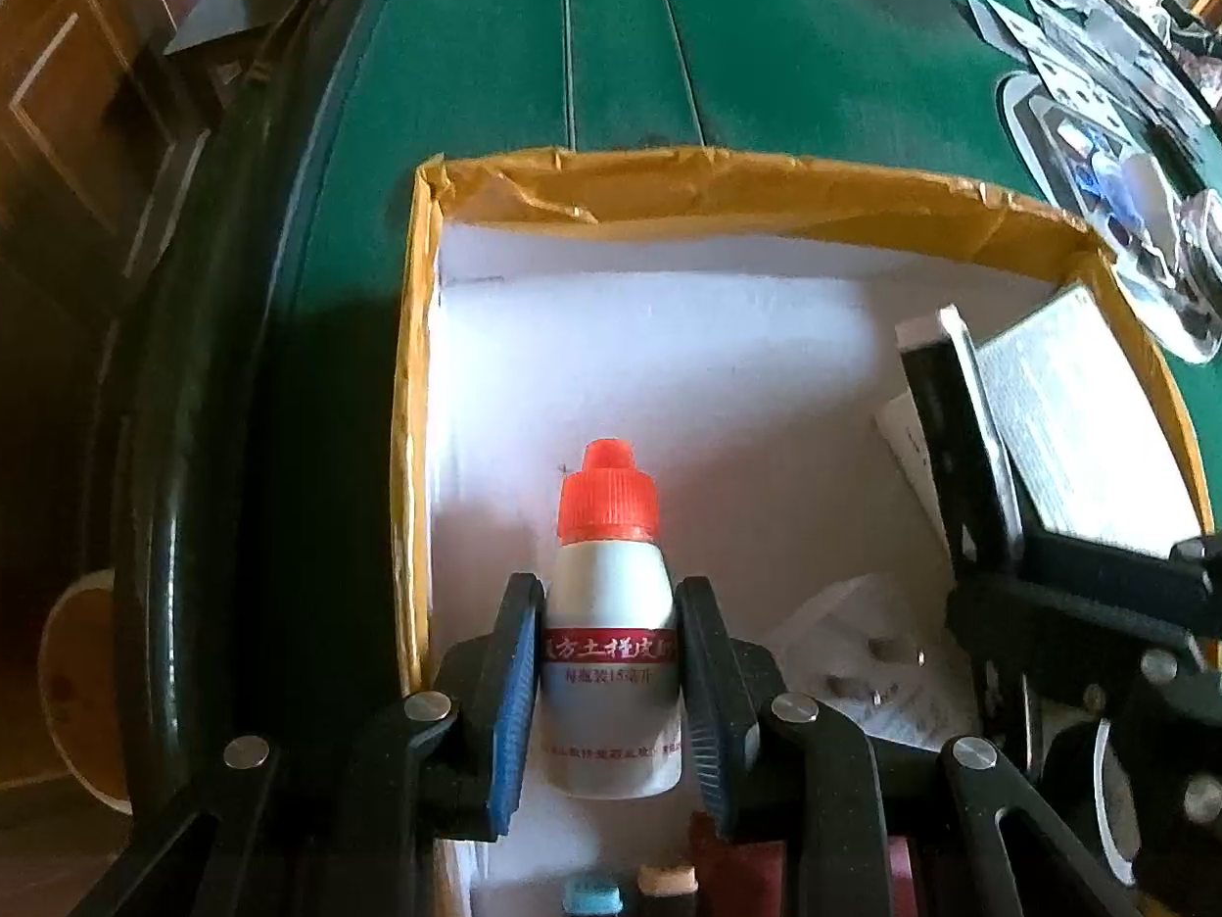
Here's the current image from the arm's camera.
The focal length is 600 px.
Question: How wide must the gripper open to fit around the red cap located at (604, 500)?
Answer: 0.7 inches.

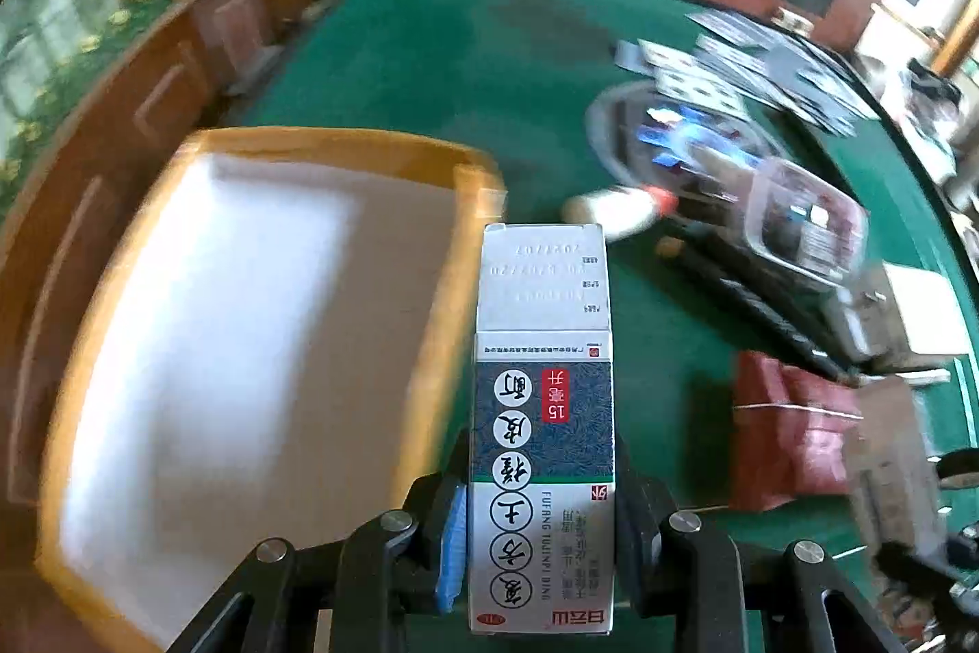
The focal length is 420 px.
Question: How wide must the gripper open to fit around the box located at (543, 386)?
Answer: 1.3 inches.

